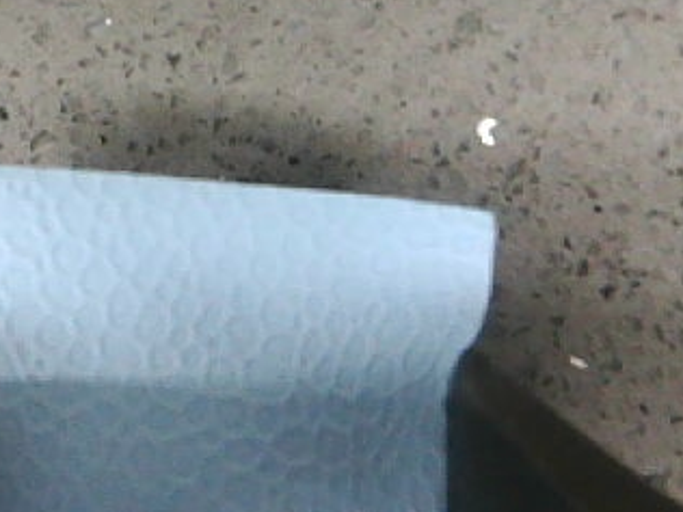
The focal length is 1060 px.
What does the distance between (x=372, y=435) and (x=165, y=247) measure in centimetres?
3.1

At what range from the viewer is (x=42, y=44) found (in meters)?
0.18

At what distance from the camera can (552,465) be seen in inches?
3.85

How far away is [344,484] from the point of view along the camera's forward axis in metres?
0.12

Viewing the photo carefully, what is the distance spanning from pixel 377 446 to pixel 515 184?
0.08 m

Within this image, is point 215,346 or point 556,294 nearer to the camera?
point 215,346

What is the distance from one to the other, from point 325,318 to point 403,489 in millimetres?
20

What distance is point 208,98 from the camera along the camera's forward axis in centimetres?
18.4

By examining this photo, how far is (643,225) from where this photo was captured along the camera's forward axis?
0.634ft

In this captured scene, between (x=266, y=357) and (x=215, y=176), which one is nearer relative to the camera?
(x=266, y=357)

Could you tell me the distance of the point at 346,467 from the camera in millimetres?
118

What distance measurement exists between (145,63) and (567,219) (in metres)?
0.08

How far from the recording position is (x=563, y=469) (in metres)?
0.10

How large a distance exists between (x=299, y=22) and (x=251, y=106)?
0.02 m

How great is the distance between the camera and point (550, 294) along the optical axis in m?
0.19

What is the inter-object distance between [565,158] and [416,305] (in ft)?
0.26

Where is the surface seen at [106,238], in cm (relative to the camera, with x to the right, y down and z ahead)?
(-2.6, -0.2, 11.7)

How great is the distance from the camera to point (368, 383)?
0.12 metres

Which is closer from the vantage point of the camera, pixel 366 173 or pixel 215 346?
pixel 215 346

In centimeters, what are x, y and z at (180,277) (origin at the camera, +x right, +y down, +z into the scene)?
(-1.8, 0.2, 11.7)

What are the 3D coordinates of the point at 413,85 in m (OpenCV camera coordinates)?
(0.013, -0.030, 0.189)
